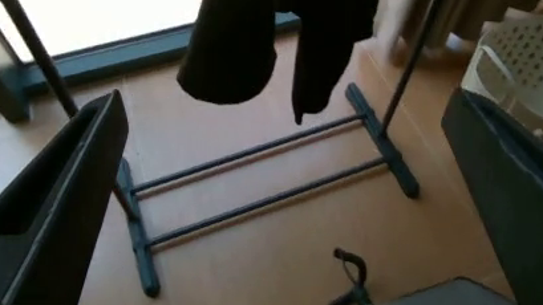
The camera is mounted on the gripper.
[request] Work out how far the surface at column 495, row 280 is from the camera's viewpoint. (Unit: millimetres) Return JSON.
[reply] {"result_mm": 1154}
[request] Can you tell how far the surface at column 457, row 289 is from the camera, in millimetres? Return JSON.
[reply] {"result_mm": 901}
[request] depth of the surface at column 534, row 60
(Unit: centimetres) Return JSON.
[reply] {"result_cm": 129.7}
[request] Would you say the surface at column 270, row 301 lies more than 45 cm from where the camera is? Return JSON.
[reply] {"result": true}
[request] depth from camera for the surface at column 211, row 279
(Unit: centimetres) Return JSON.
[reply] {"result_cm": 113.7}
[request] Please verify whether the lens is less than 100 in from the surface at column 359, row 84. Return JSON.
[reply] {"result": true}
